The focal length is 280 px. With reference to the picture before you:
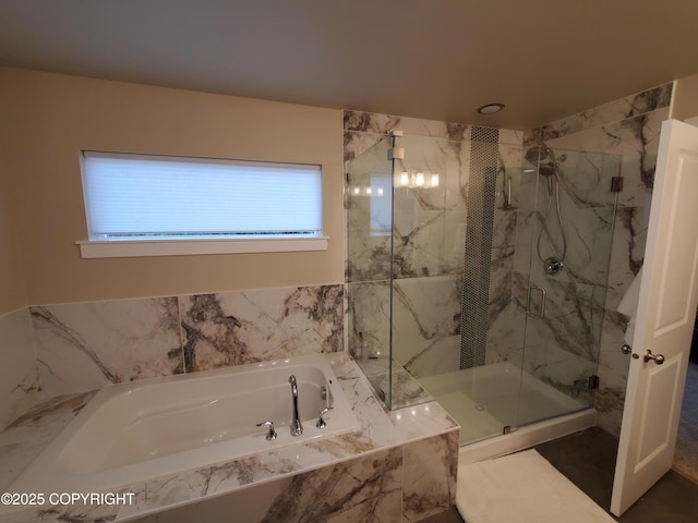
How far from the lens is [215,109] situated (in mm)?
1815

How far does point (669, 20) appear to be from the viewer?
1141 mm

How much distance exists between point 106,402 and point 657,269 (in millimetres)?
2982

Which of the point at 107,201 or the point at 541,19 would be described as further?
the point at 107,201

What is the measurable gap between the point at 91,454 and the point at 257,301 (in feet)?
3.74

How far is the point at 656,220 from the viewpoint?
1.24 meters

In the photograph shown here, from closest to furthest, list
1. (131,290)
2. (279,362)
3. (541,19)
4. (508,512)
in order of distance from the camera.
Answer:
(541,19) < (508,512) < (131,290) < (279,362)

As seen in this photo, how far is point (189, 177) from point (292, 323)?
1.24 meters

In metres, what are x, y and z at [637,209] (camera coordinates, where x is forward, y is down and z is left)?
(1.86, -0.34, -1.91)

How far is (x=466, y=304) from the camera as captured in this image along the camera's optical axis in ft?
8.38

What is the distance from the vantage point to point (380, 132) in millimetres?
2180

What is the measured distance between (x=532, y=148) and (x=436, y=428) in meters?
2.32

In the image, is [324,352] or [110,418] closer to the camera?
[110,418]

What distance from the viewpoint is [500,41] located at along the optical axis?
4.17ft

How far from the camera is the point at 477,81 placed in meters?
1.62

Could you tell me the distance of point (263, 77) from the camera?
160 cm

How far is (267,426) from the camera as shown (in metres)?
1.46

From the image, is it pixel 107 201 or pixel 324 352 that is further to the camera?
pixel 324 352

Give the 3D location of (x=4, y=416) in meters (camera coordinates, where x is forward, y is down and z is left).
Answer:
(1.47, 0.81, 1.80)

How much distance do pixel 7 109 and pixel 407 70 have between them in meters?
2.15

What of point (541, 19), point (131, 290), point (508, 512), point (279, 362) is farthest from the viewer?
point (279, 362)

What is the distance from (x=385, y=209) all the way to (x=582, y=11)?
3.82 ft

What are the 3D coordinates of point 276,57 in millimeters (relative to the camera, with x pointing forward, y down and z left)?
(1401, -1018, 361)
